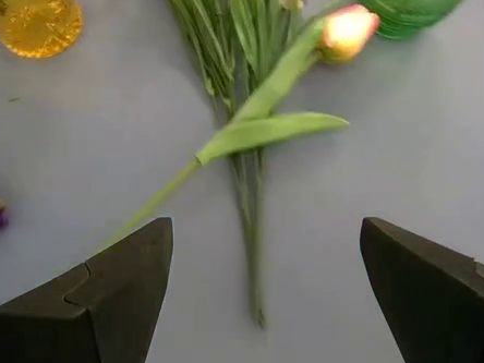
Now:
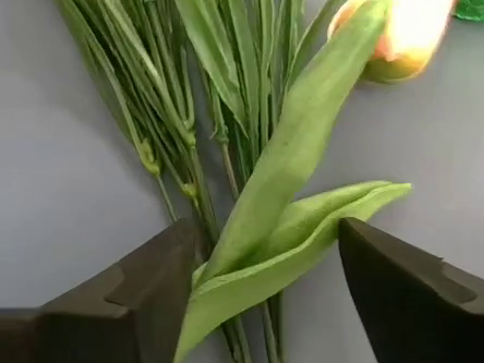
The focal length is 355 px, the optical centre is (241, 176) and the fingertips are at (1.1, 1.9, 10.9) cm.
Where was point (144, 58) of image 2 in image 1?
[214, 39]
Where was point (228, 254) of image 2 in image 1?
[240, 118]
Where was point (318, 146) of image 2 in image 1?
[290, 82]
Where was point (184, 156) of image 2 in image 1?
[227, 86]
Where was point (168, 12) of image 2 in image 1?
[227, 20]
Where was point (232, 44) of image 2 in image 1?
[256, 35]
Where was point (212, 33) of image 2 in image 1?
[249, 30]
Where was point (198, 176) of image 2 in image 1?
[234, 97]
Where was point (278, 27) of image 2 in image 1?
[283, 30]
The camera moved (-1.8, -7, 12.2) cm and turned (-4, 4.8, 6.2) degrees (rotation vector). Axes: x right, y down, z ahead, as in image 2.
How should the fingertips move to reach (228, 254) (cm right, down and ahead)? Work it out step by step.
Same point in image 1: (240, 118)
Lens distortion: small
Without the rotation = (240, 118) rotated by (4, -4.8, -6.2) degrees = (202, 94)
Shift in y = 94 - 254 = -160 px
Pixels from centre = 94 - 176 = -82 px
Depth = (focal length * move down - pixels from centre * move ahead) / shift = (355 * (-7) - (-82) * 12.2) / (-160) = (-2485 - (-1000.4)) / (-160) = -1484.6 / (-160) = 9.3 cm
Right of the camera = (x - centre x) * depth / focal length = (228 - 241) * 9.3 / 355 = -0.3 cm
Down from the camera = (y - centre y) * depth / focal length = (254 - 176) * 9.3 / 355 = 2.0 cm
From the fingertips = (right, down, depth) - fingertips = (-0.3, 2.0, 9.3) - (1.1, 1.9, 10.9) = (-1.4, 0.1, -1.6) cm
Between the fingers? yes
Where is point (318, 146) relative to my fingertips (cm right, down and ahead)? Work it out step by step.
Same point in image 1: (290, 82)
Lens distortion: small
Without the rotation = (290, 82) rotated by (4, -4.8, -6.2) degrees = (249, 52)
Shift in y = 52 - 146 = -94 px
Pixels from centre = 52 - 176 = -124 px
Depth = (focal length * move down - pixels from centre * move ahead) / shift = (355 * (-7) - (-124) * 12.2) / (-94) = (-2485 - (-1512.8)) / (-94) = -972.2 / (-94) = 10.3 cm
Right of the camera = (x - centre x) * depth / focal length = (318 - 241) * 10.3 / 355 = 2.2 cm
Down from the camera = (y - centre y) * depth / focal length = (146 - 176) * 10.3 / 355 = -0.9 cm
From the fingertips = (right, down, depth) - fingertips = (2.2, -0.9, 10.3) - (1.1, 1.9, 10.9) = (1.1, -2.8, -0.6) cm
Between the fingers? no
